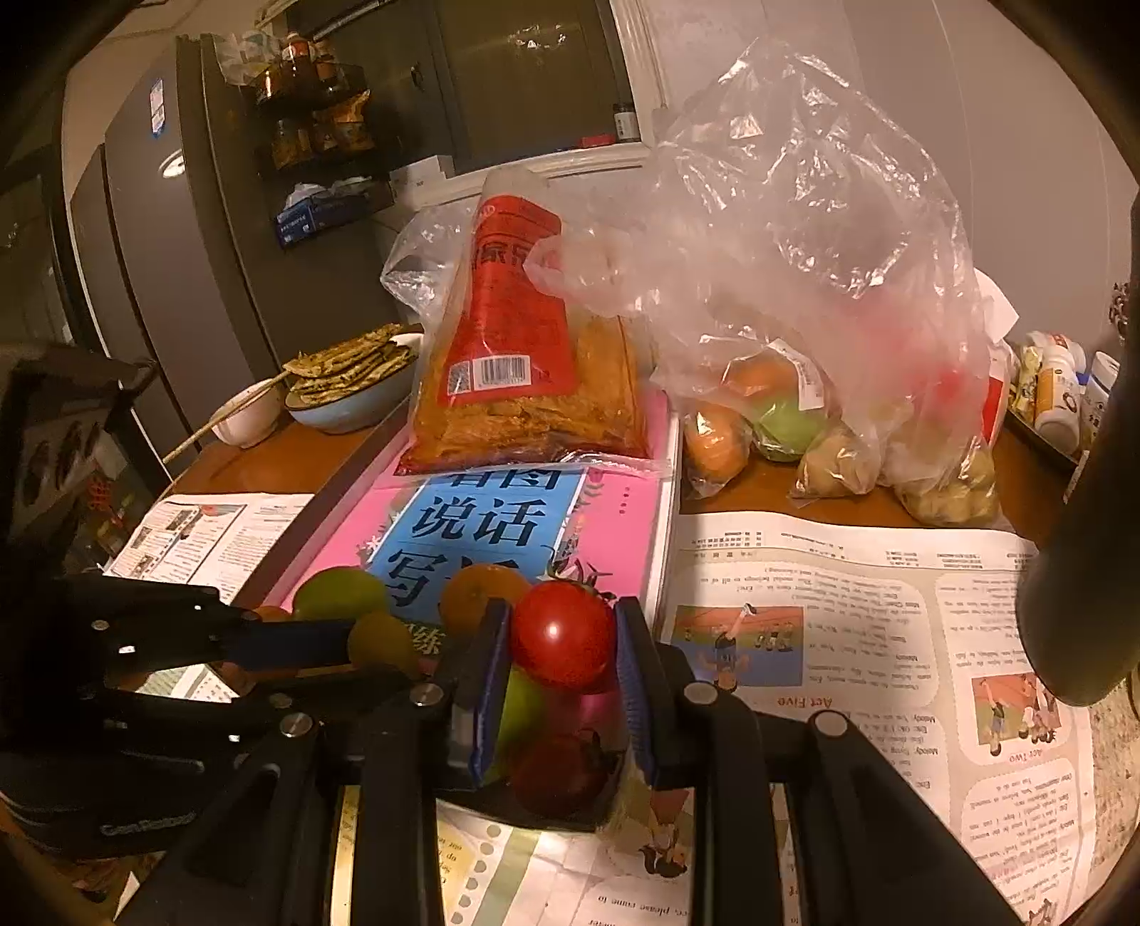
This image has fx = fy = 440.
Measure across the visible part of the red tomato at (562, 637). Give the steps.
Actual size: about 2.8 cm
Edge pixels: (552, 685), (574, 583)
Size in the image = sqrt((574 - 552)^2 + (685 - 583)^2) = 104 px
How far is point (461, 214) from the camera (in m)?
0.403
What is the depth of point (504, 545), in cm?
23.7
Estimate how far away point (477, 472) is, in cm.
30.0
